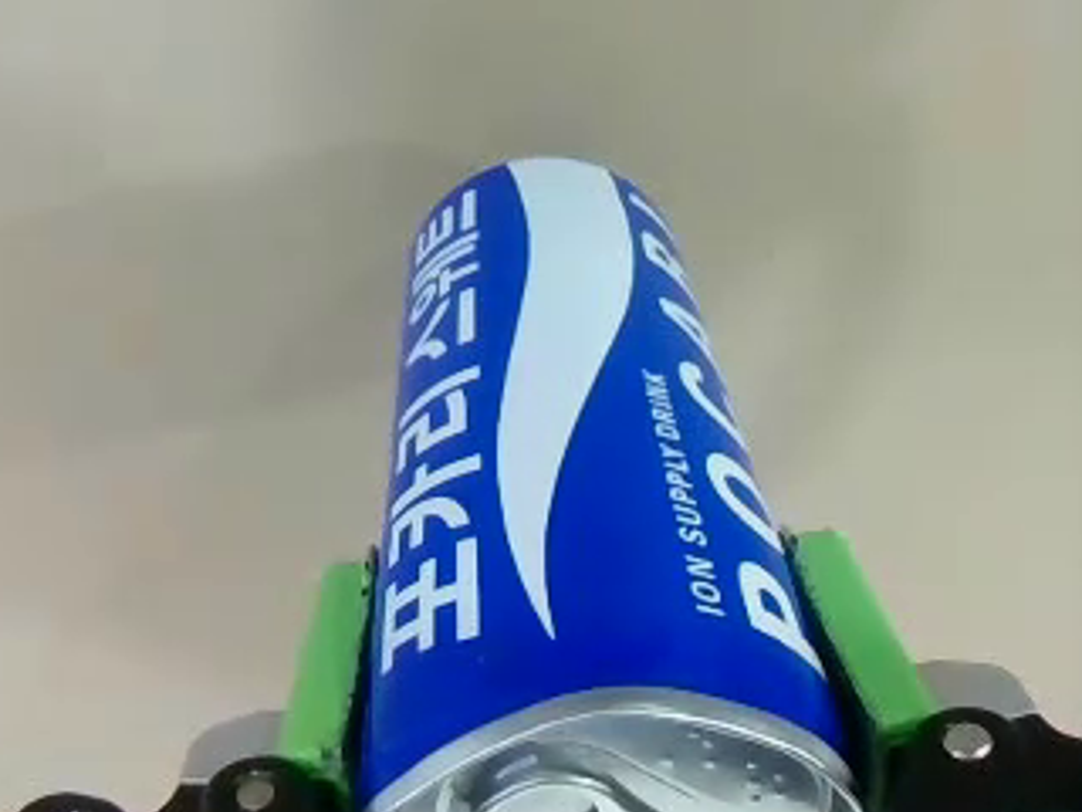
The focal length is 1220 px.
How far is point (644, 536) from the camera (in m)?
0.12
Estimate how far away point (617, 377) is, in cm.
14.5
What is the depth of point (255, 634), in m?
0.28
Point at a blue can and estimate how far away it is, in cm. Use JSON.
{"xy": [610, 800], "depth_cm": 10.6}
